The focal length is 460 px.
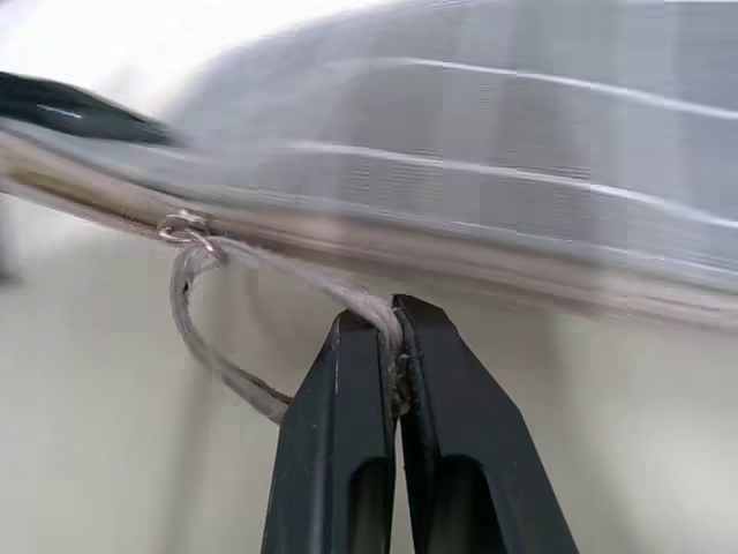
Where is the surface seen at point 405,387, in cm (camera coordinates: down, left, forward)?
(1.7, -0.7, 7.2)

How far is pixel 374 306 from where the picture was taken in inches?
3.35

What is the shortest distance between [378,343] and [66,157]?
75 millimetres

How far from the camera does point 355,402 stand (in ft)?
0.211

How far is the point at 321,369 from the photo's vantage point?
0.071 m

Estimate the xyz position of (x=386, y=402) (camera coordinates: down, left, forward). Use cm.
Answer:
(1.8, -0.3, 6.6)

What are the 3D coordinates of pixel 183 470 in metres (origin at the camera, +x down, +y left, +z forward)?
(0.047, 0.044, 0.110)

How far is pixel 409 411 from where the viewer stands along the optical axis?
6.9 cm

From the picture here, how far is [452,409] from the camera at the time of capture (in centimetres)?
6.3

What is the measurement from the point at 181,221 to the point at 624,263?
0.276 feet

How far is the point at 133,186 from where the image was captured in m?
0.092

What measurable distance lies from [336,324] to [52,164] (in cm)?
6.8

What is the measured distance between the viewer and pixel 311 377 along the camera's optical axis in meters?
0.071

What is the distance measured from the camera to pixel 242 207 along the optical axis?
91mm

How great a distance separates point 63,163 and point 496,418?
0.096 m

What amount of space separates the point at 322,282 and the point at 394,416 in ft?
0.087

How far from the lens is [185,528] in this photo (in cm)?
10.3
